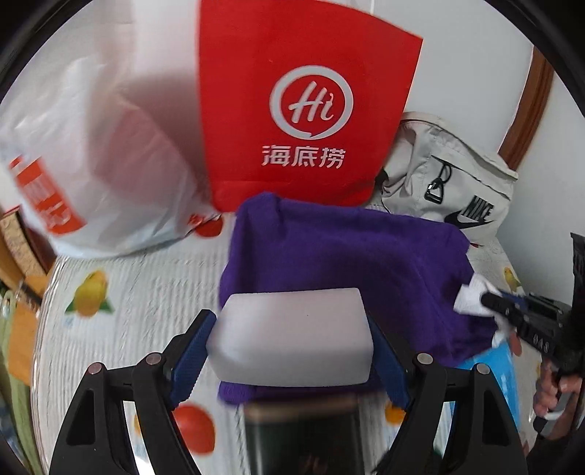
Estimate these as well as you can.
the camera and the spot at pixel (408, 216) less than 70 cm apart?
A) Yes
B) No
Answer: A
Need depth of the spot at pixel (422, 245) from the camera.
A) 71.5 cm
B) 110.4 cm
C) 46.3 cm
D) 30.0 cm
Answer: D
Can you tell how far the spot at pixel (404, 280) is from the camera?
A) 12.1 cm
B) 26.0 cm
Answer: B
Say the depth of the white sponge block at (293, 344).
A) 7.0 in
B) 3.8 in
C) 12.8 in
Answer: B
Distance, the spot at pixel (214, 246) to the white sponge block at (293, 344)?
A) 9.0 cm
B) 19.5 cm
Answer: B
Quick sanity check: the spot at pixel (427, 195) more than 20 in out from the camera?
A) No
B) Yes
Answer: A
